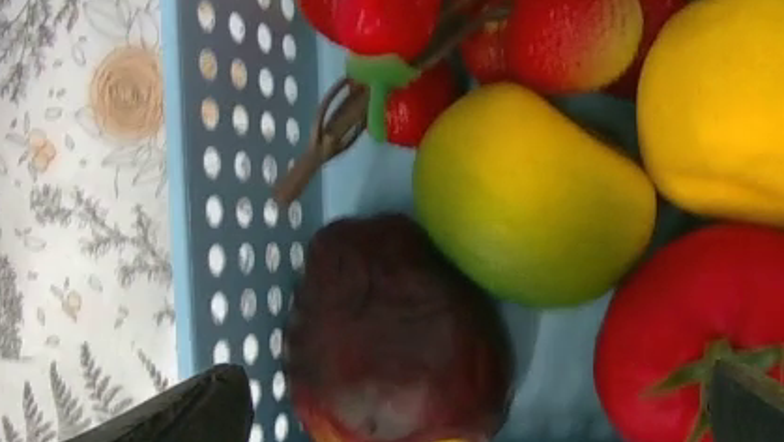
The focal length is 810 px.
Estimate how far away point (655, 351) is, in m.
0.222
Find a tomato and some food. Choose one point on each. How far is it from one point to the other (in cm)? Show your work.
Tomato: pixel (740, 296), depth ~ 21.6 cm
Food: pixel (399, 347), depth ~ 23.5 cm
Difference in the image plane ~ 9.4 cm
Depth difference = 23.5 - 21.6 = 1.9 cm
Total distance = sqrt(difference in the image plane**2 + depth difference**2) = sqrt(9.4**2 + 1.9**2) = 9.6 cm
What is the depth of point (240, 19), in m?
0.261
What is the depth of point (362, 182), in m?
0.310
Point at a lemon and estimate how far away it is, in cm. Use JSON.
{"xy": [773, 90], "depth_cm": 19.9}
